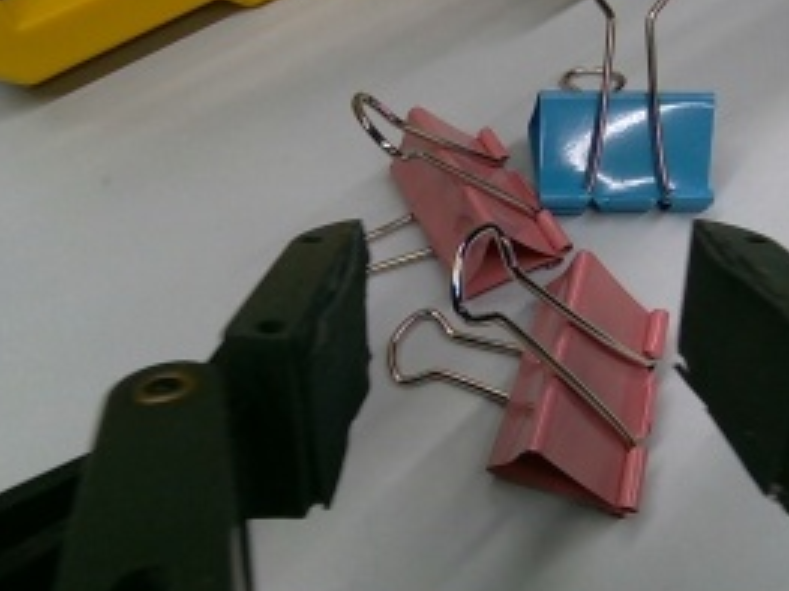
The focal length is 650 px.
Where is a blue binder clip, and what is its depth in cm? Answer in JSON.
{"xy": [622, 142], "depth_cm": 15.2}
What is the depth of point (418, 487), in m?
0.122
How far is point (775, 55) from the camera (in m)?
0.192
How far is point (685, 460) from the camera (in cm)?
12.5
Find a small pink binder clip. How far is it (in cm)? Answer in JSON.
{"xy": [568, 451], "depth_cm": 11.0}
